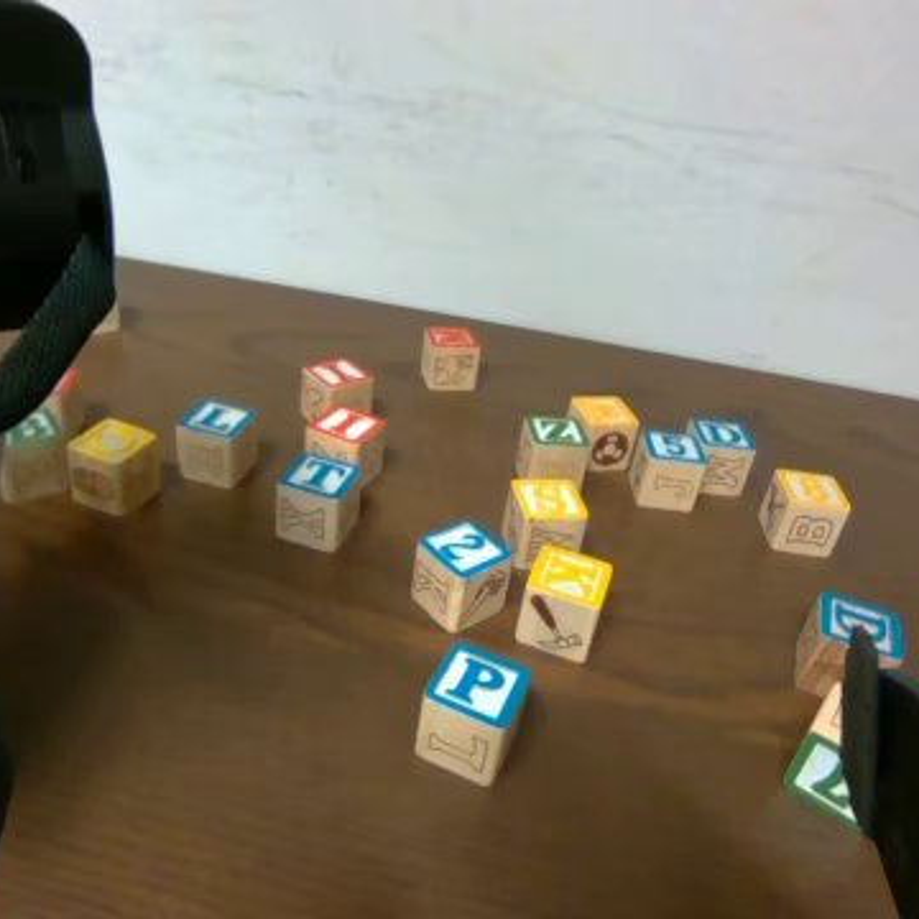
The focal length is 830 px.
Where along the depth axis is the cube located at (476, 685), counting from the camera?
27.6 cm
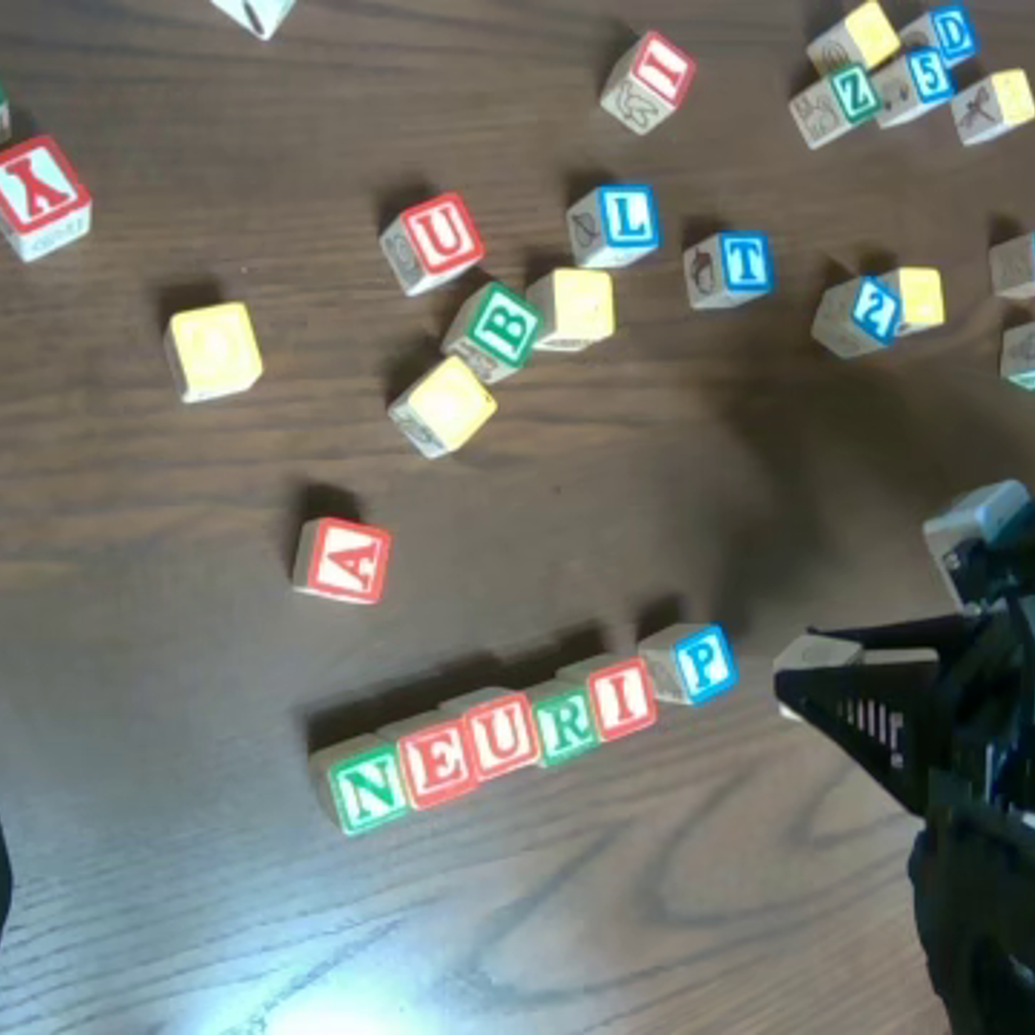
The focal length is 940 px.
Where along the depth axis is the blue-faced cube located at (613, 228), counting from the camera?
43.6 cm
